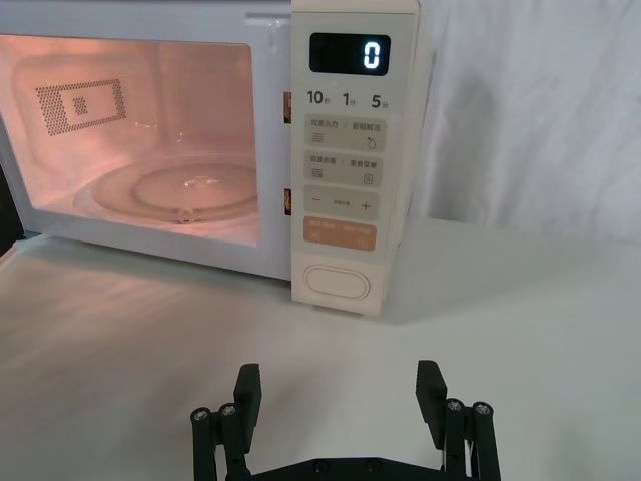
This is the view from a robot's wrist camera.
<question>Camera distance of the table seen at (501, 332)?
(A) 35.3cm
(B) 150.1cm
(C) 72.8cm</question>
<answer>A</answer>
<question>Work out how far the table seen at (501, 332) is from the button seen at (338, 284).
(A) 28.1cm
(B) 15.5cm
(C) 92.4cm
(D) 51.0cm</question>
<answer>B</answer>
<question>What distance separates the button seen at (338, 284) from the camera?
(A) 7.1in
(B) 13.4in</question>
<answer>B</answer>
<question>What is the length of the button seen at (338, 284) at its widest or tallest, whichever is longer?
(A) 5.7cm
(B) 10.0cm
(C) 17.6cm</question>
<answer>A</answer>
